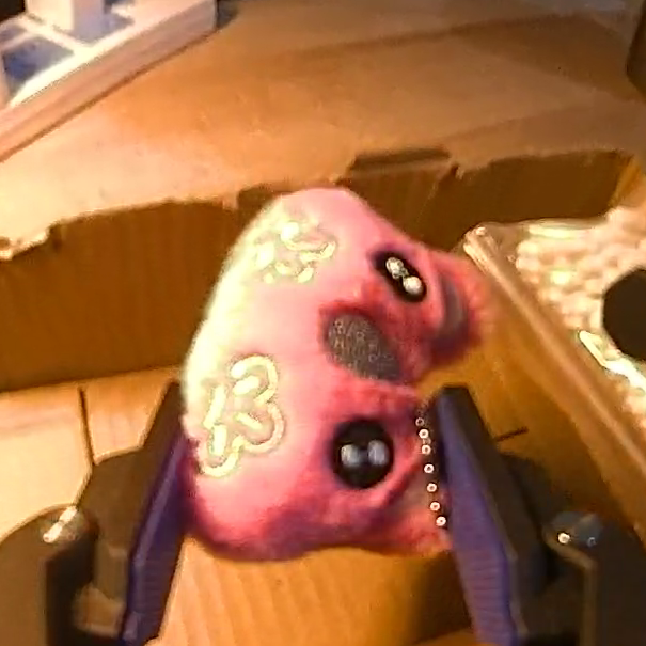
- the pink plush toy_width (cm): 4.0
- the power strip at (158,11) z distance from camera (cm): 33.8
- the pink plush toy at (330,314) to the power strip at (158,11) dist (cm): 28.0
